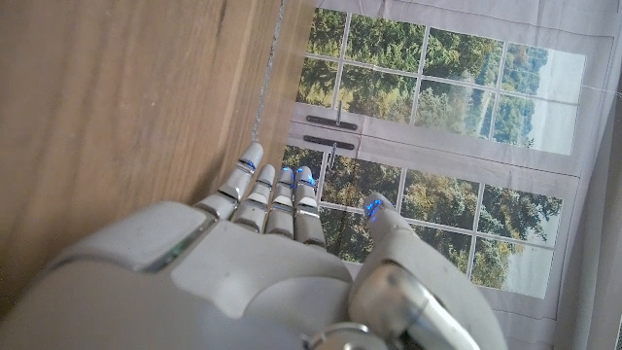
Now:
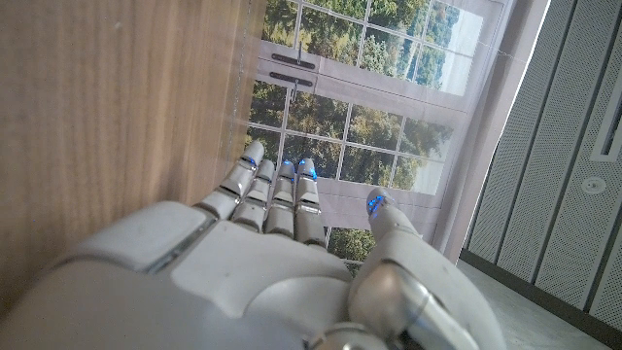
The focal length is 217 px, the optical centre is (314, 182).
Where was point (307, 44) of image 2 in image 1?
[348, 103]
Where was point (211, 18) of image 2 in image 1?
[114, 39]
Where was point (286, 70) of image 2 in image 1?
[322, 133]
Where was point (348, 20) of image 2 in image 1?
[397, 74]
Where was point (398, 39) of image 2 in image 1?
[465, 90]
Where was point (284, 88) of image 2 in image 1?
[319, 153]
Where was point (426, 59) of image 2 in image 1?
[506, 111]
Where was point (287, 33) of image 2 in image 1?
[324, 93]
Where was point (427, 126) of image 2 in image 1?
[517, 197]
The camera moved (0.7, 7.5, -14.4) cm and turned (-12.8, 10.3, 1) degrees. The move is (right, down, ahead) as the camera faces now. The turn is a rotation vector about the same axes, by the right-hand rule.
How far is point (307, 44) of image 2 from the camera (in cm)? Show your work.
Same point in image 1: (348, 103)
Lens distortion: small, but non-square pixels can throw off triangulation
Estimated depth ~ 63.1 cm
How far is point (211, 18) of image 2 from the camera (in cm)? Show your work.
Same point in image 1: (114, 39)
Lens distortion: small, but non-square pixels can throw off triangulation
Estimated depth ~ 19.6 cm
